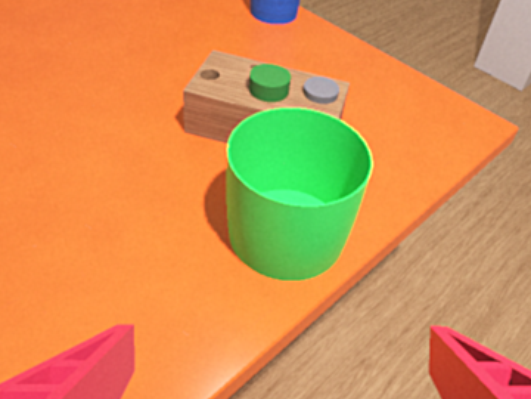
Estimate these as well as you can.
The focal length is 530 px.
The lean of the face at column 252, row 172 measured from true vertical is 3°.
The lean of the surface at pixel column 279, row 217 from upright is 0°.
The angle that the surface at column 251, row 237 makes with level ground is 88°.
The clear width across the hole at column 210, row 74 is 1 inch.
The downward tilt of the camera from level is 47°.
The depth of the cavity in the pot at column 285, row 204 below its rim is 4 inches.
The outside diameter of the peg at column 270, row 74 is 2 inches.
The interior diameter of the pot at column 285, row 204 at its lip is 5 inches.
